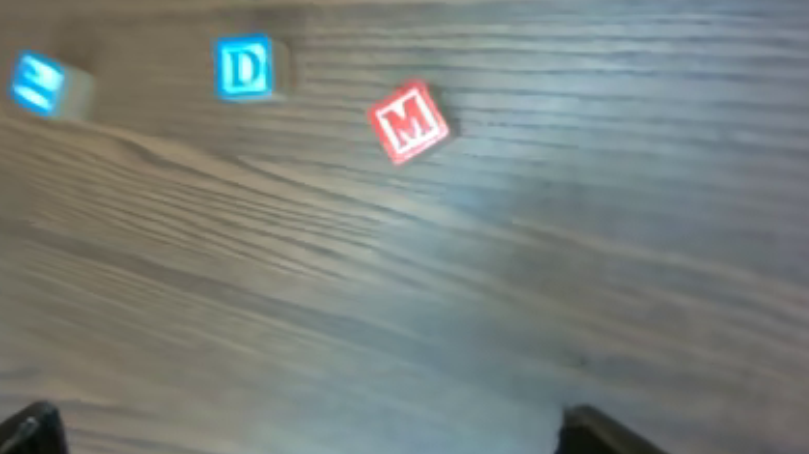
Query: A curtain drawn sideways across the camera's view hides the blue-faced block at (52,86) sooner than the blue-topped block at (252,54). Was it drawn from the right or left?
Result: left
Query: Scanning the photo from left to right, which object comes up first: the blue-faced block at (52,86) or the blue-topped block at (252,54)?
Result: the blue-faced block
